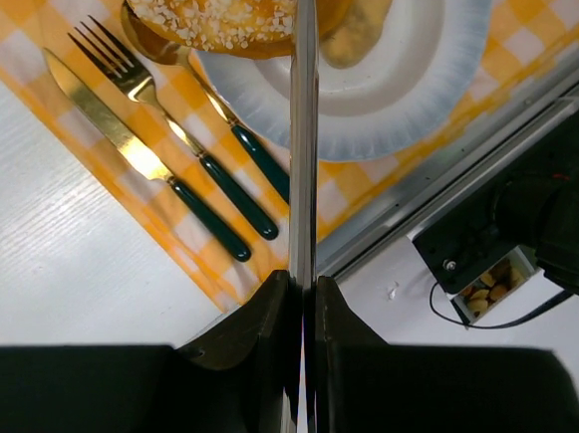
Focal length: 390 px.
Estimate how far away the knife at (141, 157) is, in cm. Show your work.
Actual size ≈ 1.7 cm
Edge pixels: (133, 167), (149, 150)
Size in pixels = √((149 - 133)² + (167 - 150)²) = 23 px
Distance from the camera = focal length × actual size / size in pixels = 390 × 1.7 / 23 = 28.8 cm
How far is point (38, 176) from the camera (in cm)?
27.6
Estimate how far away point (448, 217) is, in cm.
35.3
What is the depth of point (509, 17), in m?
0.307
